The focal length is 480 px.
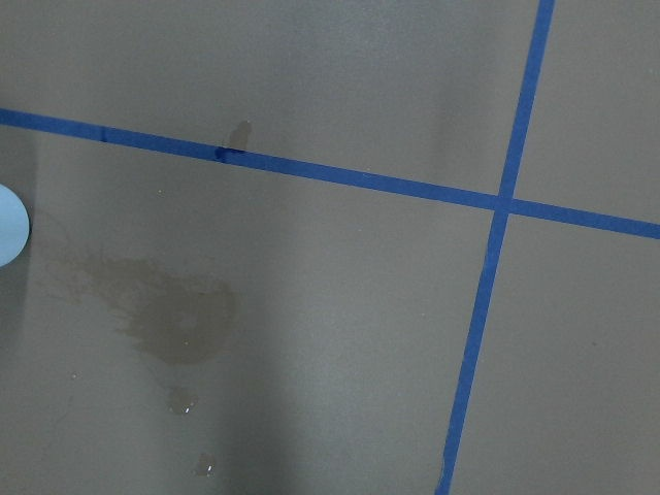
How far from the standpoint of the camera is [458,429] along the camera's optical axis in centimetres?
33.4

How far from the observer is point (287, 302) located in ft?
1.05

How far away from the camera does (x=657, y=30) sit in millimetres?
306

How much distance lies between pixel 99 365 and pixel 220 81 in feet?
0.68

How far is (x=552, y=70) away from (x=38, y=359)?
39.0cm

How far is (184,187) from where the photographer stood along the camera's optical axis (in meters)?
0.31

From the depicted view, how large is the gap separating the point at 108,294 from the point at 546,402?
30.9cm

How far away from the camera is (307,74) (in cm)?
30.4

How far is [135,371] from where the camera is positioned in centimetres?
32.4

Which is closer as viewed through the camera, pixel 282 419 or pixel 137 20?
pixel 137 20

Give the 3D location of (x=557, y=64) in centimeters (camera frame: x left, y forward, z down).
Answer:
(-14.7, 30.7, -11.7)

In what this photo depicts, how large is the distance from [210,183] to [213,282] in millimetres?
66

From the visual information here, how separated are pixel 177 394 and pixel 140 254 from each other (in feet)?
0.33

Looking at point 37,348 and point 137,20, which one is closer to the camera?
point 137,20

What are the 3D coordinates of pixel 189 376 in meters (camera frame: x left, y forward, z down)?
(0.096, 0.325, 0.090)

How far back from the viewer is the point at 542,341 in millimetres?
328

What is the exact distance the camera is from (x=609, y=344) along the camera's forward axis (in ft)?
1.08

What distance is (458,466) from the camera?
33.7 cm

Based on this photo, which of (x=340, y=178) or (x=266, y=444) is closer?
(x=340, y=178)

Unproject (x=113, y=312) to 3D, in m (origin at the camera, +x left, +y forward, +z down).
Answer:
(0.145, 0.318, 0.045)

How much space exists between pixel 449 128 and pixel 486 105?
2.8cm
